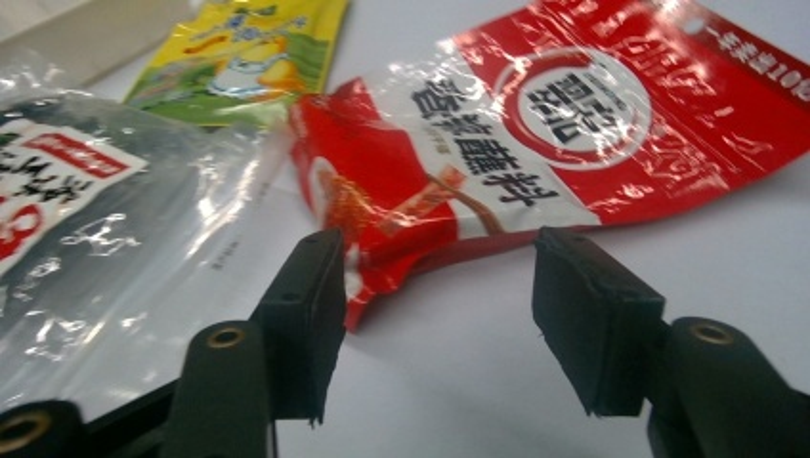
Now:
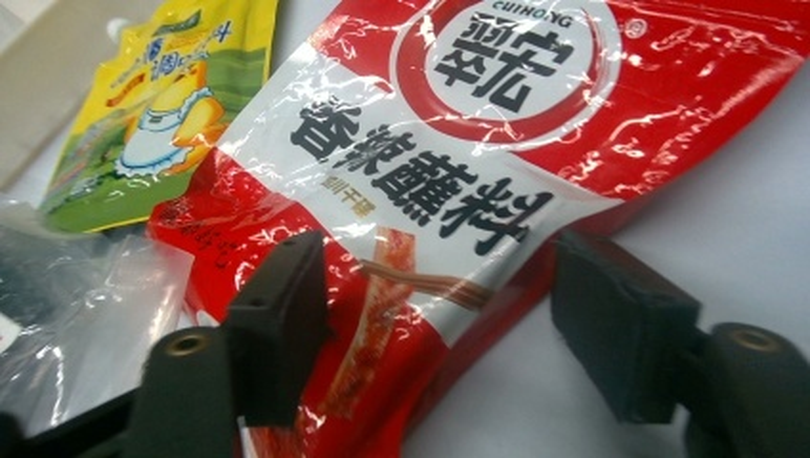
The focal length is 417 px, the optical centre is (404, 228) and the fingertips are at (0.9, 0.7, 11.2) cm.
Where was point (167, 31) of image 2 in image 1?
[246, 12]
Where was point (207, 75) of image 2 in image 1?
[287, 46]
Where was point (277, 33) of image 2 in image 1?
[340, 34]
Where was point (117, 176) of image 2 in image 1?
[209, 94]
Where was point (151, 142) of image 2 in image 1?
[239, 78]
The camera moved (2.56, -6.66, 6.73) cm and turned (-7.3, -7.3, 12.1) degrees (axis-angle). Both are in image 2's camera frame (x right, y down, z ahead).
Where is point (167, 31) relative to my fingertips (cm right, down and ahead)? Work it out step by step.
Same point in image 1: (246, 12)
Lens distortion: small
Without the rotation = (246, 12) rotated by (7.3, 7.3, -12.1) degrees = (247, -13)
Parallax in x = 247 - 167 = 80 px
Pixels from centre = 247 - 404 = -157 px
Depth = (focal length * move right - pixels from centre * move ahead) / parallax = (417 * 2.56 - (-157) * 6.73) / 80 = (1067.52 - (-1056.61)) / 80 = 2124.13 / 80 = 26.6 cm
Right of the camera ~ -15.3 cm
Down from the camera ~ -12.8 cm
From the fingertips = (right, down, depth) - fingertips = (-15.3, -12.8, 26.6) - (0.9, 0.7, 11.2) = (-16.2, -13.5, 15.4) cm
Between the fingers? no
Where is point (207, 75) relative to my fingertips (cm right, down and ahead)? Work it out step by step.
Same point in image 1: (287, 46)
Lens distortion: small
Without the rotation = (287, 46) rotated by (7.3, 7.3, -12.1) degrees = (295, 11)
Parallax in x = 295 - 207 = 88 px
Pixels from centre = 295 - 404 = -109 px
Depth = (focal length * move right - pixels from centre * move ahead) / parallax = (417 * 2.56 - (-109) * 6.73) / 88 = (1067.52 - (-733.57)) / 88 = 1801.09 / 88 = 20.5 cm
Right of the camera = (x - centre x) * depth / focal length = (207 - 404) * 20.5 / 417 = -9.7 cm
Down from the camera = (y - centre y) * depth / focal length = (75 - 228) * 20.5 / 417 = -7.5 cm
From the fingertips = (right, down, depth) - fingertips = (-9.7, -7.5, 20.5) - (0.9, 0.7, 11.2) = (-10.6, -8.2, 9.3) cm
Between the fingers? no
